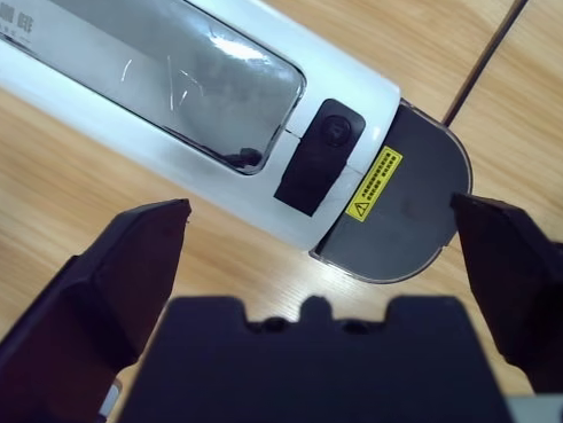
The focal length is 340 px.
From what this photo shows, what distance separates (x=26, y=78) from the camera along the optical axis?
158 millimetres

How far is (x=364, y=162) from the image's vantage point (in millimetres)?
142

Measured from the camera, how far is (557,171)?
343 millimetres

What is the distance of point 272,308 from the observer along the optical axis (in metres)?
0.384

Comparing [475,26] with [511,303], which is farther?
[475,26]

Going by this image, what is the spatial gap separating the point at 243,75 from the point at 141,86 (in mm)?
41

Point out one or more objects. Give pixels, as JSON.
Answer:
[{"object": "grey water tank", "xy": [399, 208]}]

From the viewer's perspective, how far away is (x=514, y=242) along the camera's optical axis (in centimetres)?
8.3

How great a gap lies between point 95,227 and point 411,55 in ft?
1.235

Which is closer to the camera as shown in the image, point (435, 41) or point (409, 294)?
point (435, 41)

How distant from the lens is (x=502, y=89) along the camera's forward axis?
0.337m

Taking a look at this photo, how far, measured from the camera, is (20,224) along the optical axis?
15.33 inches

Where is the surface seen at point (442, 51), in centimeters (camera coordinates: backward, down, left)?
(-33.8, -16.4, -16.4)

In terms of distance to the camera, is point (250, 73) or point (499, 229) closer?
point (499, 229)

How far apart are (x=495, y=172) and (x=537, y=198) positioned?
57 millimetres

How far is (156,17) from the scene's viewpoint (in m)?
0.140

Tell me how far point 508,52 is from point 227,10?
327 mm

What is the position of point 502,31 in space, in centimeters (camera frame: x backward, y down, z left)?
(-32.8, -18.3, -22.4)
